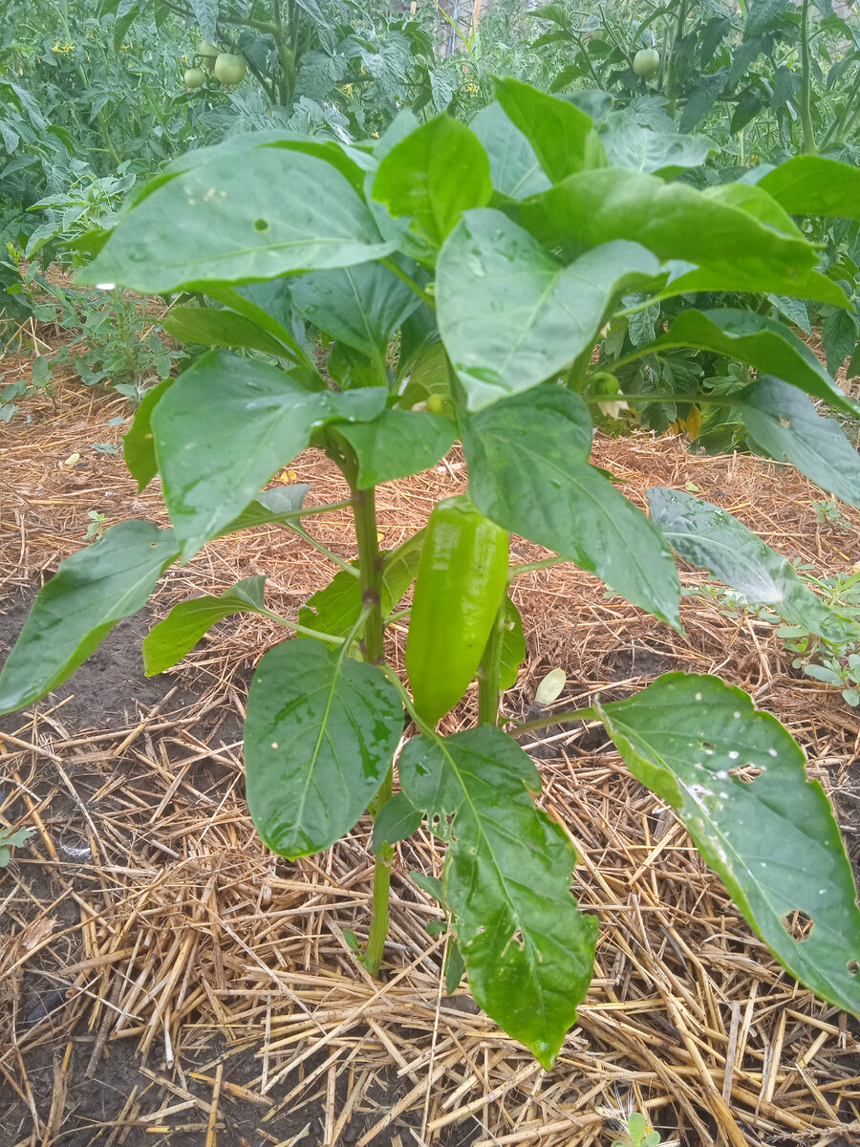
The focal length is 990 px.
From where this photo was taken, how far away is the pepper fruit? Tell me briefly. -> Maybe 42.3cm.
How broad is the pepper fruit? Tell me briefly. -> Roughly 3.7cm.
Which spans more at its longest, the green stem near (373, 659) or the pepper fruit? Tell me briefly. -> The green stem is larger.
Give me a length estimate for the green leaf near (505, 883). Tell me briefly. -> Probably 14.5cm.
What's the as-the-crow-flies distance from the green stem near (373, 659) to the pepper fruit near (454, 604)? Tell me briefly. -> They're about 7.3cm apart.
